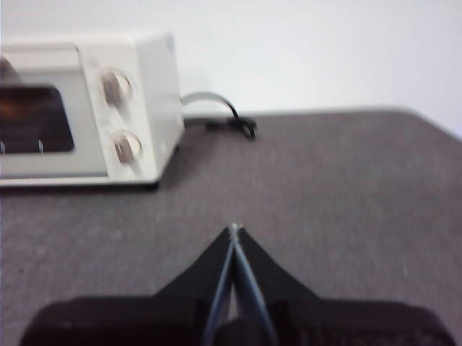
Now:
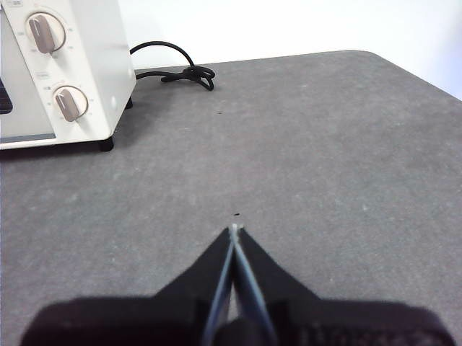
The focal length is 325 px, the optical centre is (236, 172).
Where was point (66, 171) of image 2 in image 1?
[113, 209]
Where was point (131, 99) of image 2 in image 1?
[178, 145]
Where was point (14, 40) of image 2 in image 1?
[86, 92]
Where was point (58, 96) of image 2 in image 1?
[115, 141]
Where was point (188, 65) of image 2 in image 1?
[232, 116]
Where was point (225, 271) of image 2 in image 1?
on the gripper
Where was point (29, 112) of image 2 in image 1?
[89, 152]
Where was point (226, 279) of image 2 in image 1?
on the gripper
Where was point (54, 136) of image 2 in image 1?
[106, 175]
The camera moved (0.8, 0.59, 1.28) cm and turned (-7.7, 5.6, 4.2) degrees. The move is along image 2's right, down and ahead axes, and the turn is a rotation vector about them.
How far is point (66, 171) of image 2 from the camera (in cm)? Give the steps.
Match in image 1: (113, 209)
Lens distortion: small
Without the rotation = (113, 209) rotated by (7.7, -5.6, -4.2) degrees = (78, 176)
Shift in x = 78 − 66 = 12 px
Pixels from centre = 78 − 236 = -158 px
Depth = (focal length × move right − pixels from centre × move ahead) ÷ shift = (325 × 0.8 − (-158) × 1.28) ÷ 12 = (260 − (-202.24)) ÷ 12 = 462.24 ÷ 12 = 38.5 cm
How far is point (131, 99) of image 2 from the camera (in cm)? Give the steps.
Match in image 1: (178, 145)
Lens distortion: small
Without the rotation = (178, 145) rotated by (7.7, -5.6, -4.2) degrees = (139, 105)
Shift in x = 139 − 131 = 8 px, too small to triangulate
Estimated depth ≈ 56.0 cm
